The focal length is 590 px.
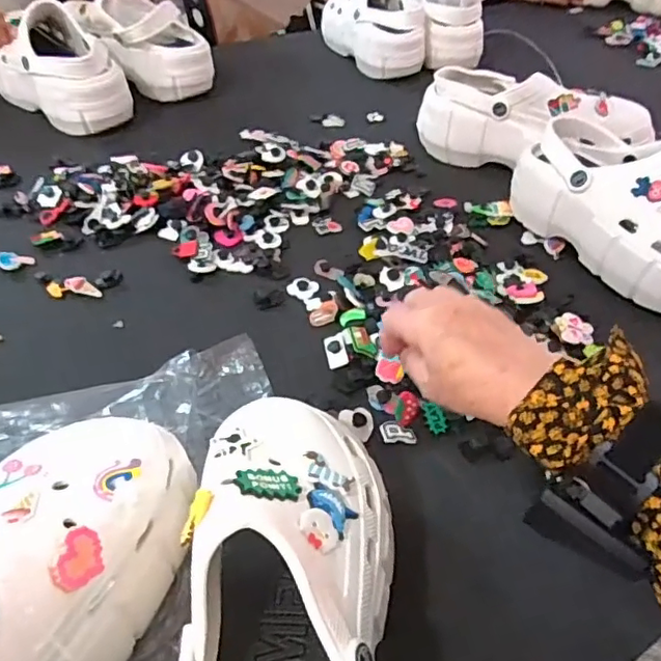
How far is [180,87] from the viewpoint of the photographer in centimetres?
81.9

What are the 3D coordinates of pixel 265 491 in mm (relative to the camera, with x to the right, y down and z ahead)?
(-32, 80, 289)

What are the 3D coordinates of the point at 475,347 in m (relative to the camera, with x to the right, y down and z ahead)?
(0.087, 0.010, 0.345)

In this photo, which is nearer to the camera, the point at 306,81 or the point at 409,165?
the point at 409,165

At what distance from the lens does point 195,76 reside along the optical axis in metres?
0.825

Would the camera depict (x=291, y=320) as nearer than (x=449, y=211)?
Yes

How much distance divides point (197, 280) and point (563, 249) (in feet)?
1.203

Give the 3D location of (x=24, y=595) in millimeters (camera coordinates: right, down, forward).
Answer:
(-124, 108, 243)

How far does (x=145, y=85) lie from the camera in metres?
0.811

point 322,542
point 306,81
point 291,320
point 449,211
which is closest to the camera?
point 322,542

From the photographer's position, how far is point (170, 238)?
1.977 feet

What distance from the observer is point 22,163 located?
69.8cm

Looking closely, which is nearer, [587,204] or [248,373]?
[248,373]

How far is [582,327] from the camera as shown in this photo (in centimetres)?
49.1

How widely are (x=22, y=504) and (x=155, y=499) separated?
0.205 feet

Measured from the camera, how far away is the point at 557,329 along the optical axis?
0.491 metres

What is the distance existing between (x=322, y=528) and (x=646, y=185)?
43.6 centimetres

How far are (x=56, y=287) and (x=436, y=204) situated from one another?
390 mm

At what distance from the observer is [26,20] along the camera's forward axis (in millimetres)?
757

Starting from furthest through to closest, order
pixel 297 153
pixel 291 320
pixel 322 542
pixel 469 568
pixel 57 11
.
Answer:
pixel 57 11
pixel 297 153
pixel 291 320
pixel 469 568
pixel 322 542

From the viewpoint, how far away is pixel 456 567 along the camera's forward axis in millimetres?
362

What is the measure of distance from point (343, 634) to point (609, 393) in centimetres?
18.9

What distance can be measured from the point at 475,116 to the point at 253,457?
0.523 m
